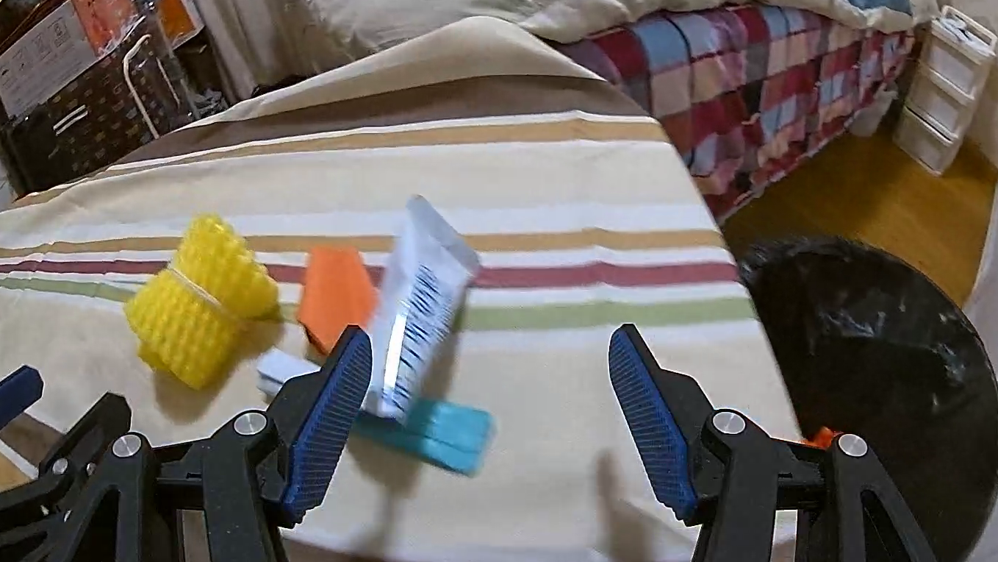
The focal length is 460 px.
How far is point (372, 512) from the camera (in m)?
0.126
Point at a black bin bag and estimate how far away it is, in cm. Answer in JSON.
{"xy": [827, 288], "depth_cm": 27.1}
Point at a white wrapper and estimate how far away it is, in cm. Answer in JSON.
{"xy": [431, 268], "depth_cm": 16.7}
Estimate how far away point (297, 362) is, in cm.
16.2
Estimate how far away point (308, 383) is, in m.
0.084
